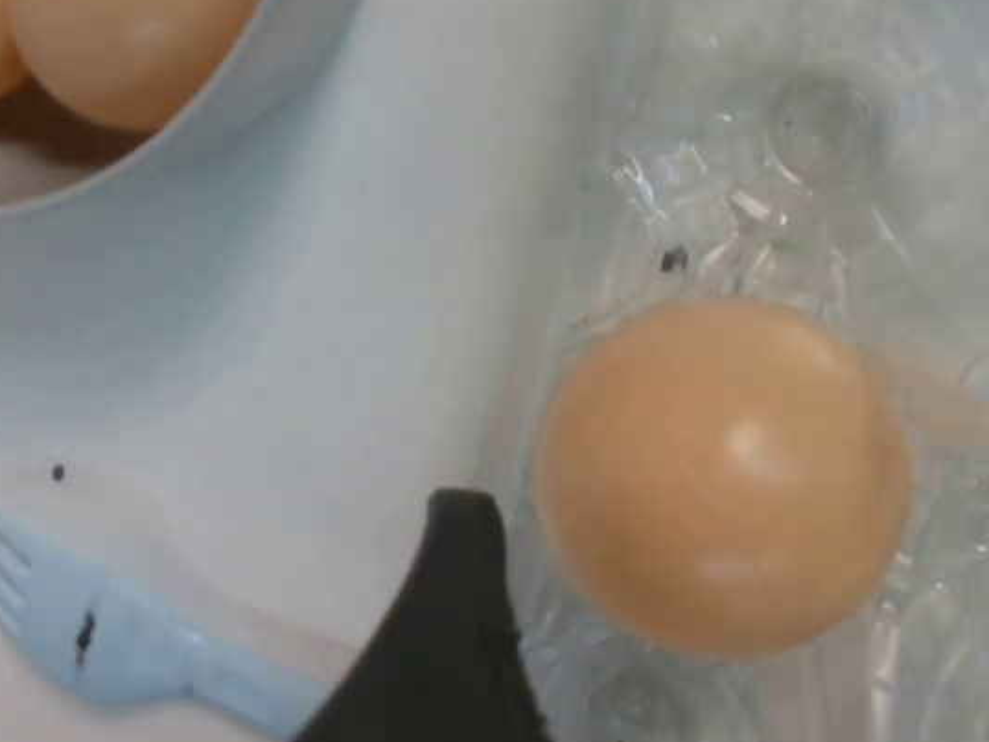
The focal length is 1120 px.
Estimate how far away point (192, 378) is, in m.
0.214
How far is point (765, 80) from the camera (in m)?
0.168
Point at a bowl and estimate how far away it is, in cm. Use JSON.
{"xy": [17, 153], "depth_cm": 19.6}
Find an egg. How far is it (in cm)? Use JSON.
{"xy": [724, 461], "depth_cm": 13.4}
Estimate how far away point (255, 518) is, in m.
0.211
